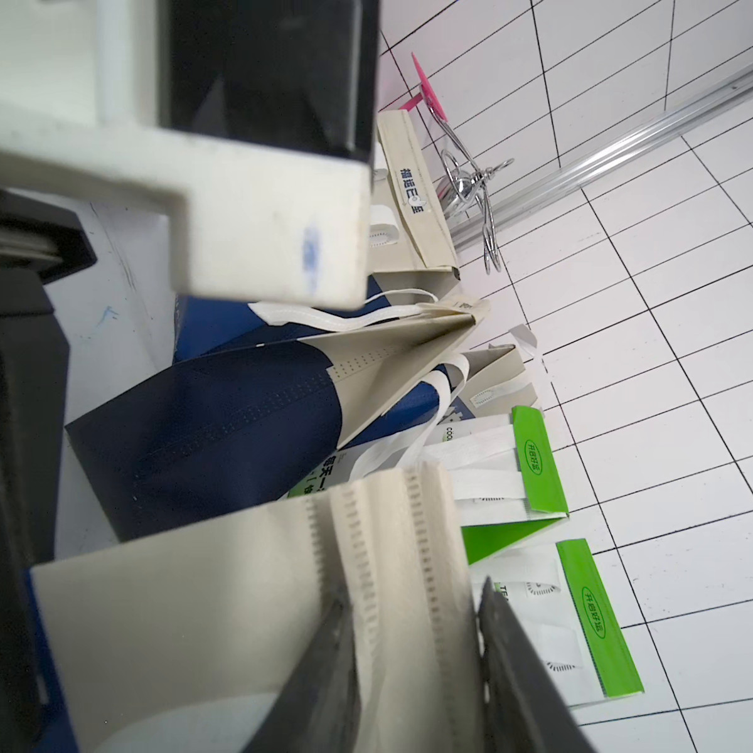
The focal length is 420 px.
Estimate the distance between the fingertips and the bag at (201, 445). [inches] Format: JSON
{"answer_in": 8.1}

